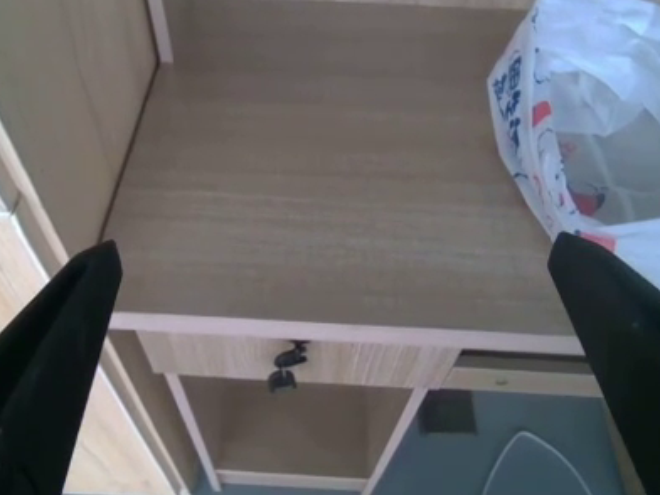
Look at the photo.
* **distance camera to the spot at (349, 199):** 53 cm
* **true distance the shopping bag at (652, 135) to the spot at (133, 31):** 54 cm
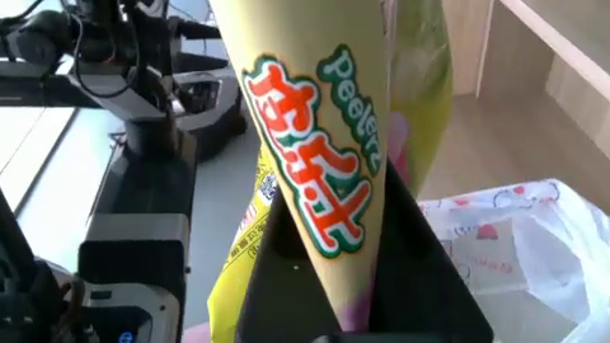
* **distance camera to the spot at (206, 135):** 196 cm
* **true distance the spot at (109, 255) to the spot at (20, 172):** 198 cm
